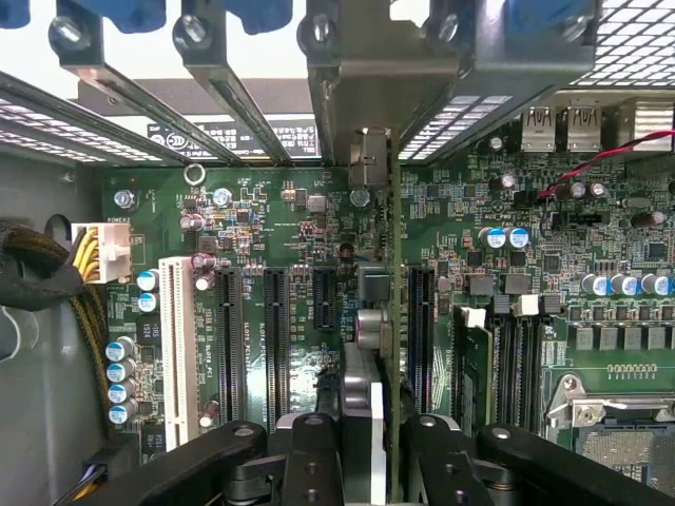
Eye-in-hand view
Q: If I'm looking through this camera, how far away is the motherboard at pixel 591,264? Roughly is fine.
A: Roughly 7 inches
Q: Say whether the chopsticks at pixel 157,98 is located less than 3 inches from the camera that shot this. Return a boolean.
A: No chopsticks in view, so I can't say.
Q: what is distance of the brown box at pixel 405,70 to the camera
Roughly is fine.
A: There isn't a brown box in this view.
